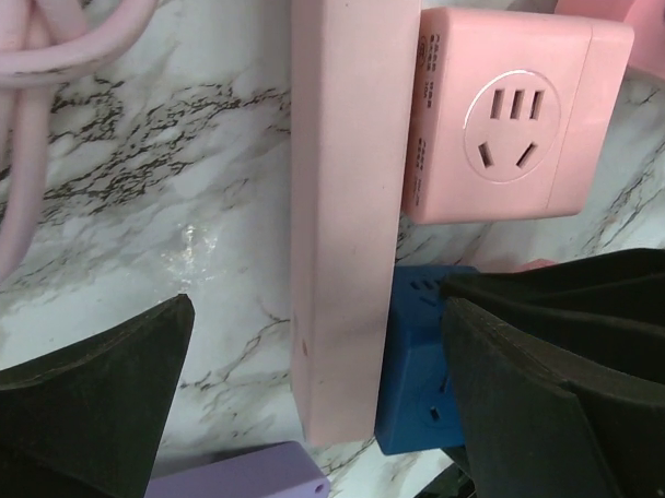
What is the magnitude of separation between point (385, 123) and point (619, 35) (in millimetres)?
71

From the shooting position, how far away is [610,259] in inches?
6.22

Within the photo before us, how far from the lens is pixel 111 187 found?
15.1 centimetres

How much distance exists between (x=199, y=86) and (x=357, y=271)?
0.271 feet

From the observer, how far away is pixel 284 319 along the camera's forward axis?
0.20m

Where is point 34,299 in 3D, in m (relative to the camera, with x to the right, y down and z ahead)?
(-0.111, 0.019, 0.159)

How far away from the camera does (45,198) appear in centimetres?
14.5

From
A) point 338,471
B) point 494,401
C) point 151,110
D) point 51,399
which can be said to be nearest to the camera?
point 51,399

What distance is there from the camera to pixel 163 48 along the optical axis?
0.14 metres

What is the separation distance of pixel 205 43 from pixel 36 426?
4.73 inches

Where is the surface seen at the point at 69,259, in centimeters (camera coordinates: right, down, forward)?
(-9.7, 0.4, 15.7)

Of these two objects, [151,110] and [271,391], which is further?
[271,391]

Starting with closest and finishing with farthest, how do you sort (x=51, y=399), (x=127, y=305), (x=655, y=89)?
(x=51, y=399)
(x=127, y=305)
(x=655, y=89)

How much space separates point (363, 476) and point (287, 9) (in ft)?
0.91

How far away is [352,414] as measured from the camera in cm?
15.9

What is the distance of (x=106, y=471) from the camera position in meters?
0.09

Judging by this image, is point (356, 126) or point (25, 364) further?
point (356, 126)

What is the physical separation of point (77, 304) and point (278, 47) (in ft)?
0.40

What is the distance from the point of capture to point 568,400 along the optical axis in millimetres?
67

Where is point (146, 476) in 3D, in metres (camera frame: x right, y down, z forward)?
(-0.049, 0.060, 0.111)

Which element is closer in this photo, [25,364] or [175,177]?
[25,364]

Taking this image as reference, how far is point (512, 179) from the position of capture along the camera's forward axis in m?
0.13

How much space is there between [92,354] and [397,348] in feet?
0.32
